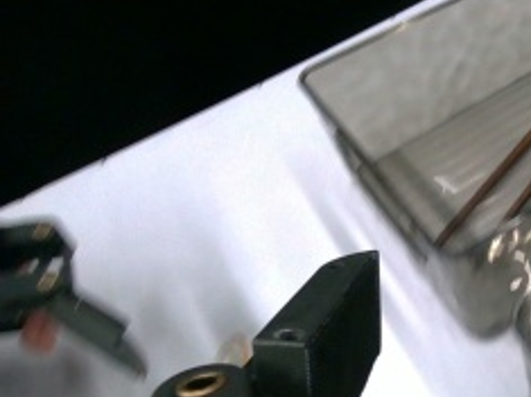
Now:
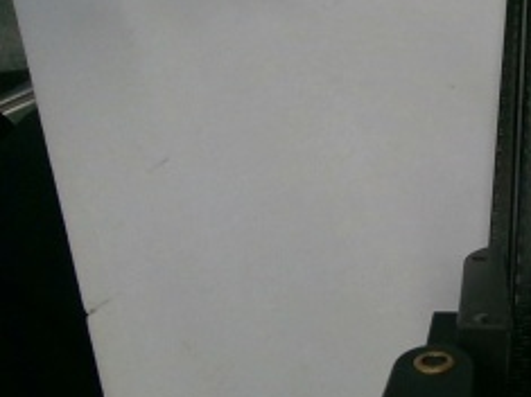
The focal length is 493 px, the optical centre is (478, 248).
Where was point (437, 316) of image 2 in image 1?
on the gripper
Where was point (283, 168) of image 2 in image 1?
out of view
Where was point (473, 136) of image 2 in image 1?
out of view
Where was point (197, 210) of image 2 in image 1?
out of view
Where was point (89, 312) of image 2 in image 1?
out of view
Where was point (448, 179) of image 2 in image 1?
out of view
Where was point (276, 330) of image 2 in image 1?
out of view
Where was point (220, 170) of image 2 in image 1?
out of view
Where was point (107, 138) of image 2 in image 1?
out of view
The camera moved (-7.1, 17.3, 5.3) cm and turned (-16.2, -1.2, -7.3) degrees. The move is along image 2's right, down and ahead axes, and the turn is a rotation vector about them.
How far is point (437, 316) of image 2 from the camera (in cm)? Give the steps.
Match in image 1: it moves with the camera, so can't triangulate
Estimated depth ≈ 8.8 cm
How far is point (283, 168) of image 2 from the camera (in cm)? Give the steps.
Match in image 1: out of view, so can't triangulate
Estimated depth ≈ 14.0 cm
